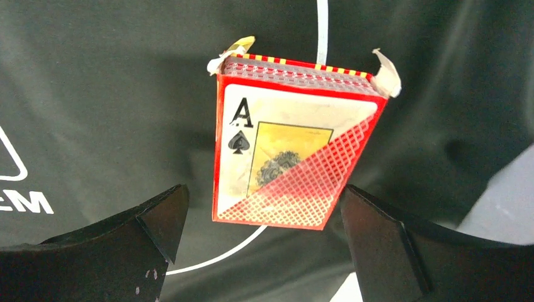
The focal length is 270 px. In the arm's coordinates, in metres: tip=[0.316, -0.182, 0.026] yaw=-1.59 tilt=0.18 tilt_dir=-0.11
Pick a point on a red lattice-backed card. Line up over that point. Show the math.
Red lattice-backed card: pixel (299, 109)
Going straight down, the gripper lands at: (264, 188)
Error right in the image ≈ 0.014 m
Error up in the image ≈ 0.056 m
Image right, in the arm's axes = (cos(yaw), sin(yaw)) = (cos(-1.59), sin(-1.59)) = (-0.019, -1.000)
Image up, in the arm's axes = (-sin(yaw), cos(yaw)) = (1.000, -0.019)
Move = error right × image right + error up × image up = 0.014 × (-0.019, -1.000) + 0.056 × (1.000, -0.019) = (0.056, -0.015) m
Target = tip + move = (0.316, -0.182) + (0.056, -0.015) = (0.372, -0.197) m
Distance to move = √(0.056² + (-0.015)²) = 0.058 m
Lined up already (within 0.02 m)? 0.058 ≥ 0.02, so no
